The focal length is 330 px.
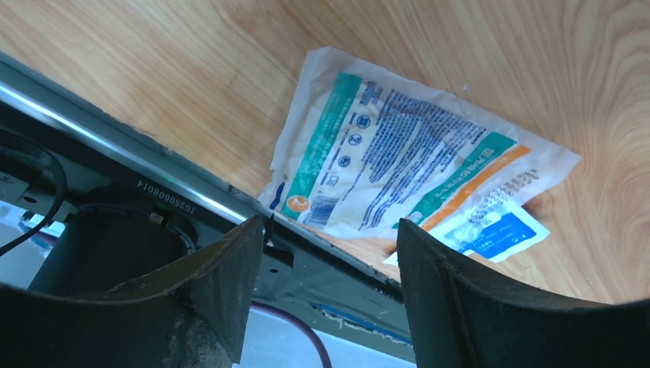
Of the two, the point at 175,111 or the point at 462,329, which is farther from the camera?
the point at 175,111

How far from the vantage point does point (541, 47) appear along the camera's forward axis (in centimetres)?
11.1

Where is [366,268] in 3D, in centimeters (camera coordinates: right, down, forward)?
(2.7, 6.4, 25.9)

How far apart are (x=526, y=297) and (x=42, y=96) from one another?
0.601 feet

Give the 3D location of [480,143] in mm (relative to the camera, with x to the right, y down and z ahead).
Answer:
(65, -19, 143)

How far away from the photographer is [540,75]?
11.9 centimetres

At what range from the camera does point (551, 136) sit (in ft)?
0.47

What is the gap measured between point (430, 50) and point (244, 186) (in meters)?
0.11

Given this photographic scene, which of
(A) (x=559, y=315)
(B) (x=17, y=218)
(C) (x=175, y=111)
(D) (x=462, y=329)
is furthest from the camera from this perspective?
(B) (x=17, y=218)

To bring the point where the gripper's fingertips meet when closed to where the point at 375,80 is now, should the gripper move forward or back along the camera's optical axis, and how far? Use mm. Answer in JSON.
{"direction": "back", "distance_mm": 27}

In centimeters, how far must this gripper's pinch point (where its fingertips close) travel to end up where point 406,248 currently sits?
3.7

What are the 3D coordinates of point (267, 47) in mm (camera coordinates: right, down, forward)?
(-22, -48, 115)

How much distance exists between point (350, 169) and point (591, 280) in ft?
0.77

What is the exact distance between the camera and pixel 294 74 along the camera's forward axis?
0.12m

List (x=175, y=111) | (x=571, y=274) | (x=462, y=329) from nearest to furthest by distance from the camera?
(x=462, y=329) → (x=175, y=111) → (x=571, y=274)

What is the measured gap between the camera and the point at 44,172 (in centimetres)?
16.6

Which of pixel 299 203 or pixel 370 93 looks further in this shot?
pixel 299 203

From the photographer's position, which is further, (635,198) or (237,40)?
(635,198)

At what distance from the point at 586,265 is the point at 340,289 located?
0.605 ft

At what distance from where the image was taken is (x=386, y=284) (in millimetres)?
286

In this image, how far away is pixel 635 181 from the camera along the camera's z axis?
161 millimetres

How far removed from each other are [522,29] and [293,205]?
0.11 metres

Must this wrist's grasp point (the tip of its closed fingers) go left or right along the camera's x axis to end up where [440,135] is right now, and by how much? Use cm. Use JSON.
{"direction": "right", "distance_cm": 4.7}

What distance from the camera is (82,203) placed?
0.588 feet

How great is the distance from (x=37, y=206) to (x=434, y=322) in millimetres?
219

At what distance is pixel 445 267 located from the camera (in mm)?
91

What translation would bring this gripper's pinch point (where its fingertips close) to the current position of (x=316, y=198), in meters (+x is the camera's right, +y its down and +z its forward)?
(-0.006, -0.012, 0.007)
